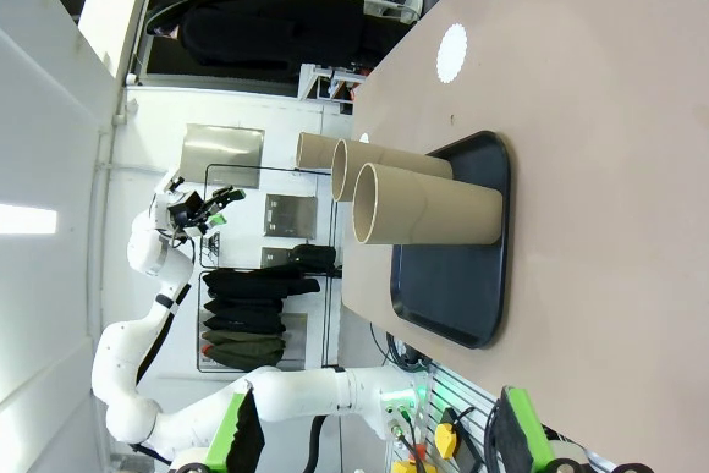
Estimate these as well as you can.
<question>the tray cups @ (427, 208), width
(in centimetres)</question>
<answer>Approx. 7.5 centimetres</answer>
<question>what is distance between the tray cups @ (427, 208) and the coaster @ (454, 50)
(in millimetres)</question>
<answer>Approx. 319 millimetres</answer>
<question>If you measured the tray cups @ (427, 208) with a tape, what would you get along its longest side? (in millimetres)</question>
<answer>Approx. 173 millimetres</answer>
